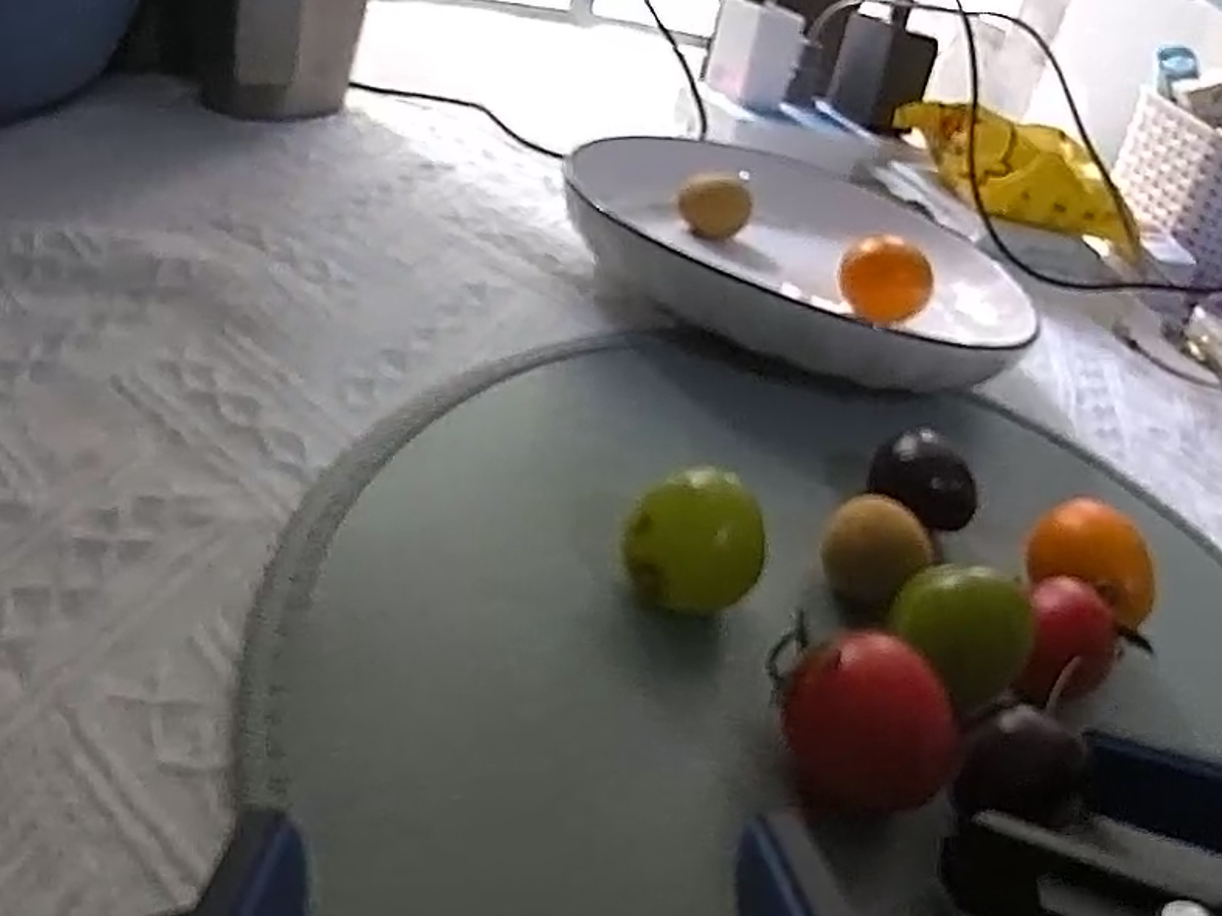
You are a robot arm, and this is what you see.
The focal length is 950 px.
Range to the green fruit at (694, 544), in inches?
7.0 inches
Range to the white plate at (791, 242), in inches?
13.8 inches
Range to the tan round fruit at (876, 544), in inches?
7.6 inches
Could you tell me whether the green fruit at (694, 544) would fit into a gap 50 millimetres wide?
Yes
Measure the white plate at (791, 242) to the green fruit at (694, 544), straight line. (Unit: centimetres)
22.9 centimetres
